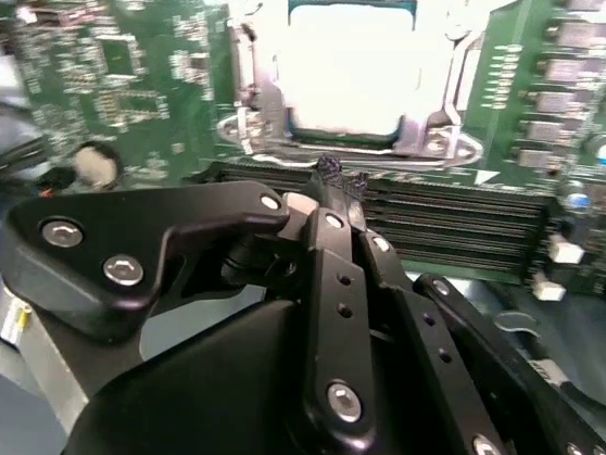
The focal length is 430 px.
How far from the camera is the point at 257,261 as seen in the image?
0.362 feet

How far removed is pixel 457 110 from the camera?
0.15 metres

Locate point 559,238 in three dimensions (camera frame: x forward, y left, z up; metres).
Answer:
(0.161, -0.096, -0.004)

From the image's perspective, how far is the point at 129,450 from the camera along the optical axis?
51 mm

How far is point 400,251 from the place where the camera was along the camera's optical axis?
7.66 inches

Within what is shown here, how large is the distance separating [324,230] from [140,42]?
0.366 ft

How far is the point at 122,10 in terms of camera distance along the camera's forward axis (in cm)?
15.7

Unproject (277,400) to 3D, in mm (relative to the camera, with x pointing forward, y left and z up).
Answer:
(67, 4, -27)

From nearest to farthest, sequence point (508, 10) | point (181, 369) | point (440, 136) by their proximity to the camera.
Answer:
point (181, 369) < point (508, 10) < point (440, 136)

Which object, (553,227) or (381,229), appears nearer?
(553,227)

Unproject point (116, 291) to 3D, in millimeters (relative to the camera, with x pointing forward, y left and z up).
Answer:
(68, 29, -10)

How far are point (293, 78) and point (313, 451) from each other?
0.12m

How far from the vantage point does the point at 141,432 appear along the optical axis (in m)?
0.05

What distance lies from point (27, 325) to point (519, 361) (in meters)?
0.10

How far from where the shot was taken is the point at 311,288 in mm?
87

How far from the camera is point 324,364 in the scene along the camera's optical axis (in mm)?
67

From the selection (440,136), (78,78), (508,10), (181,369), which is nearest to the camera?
(181,369)

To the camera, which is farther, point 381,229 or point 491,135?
point 381,229

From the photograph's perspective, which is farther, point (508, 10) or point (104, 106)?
point (104, 106)

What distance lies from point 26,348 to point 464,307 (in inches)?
3.89

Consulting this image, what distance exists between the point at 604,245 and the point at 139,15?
0.20 m

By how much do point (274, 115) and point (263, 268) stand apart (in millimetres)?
73

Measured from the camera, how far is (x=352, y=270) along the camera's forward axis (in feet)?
0.32
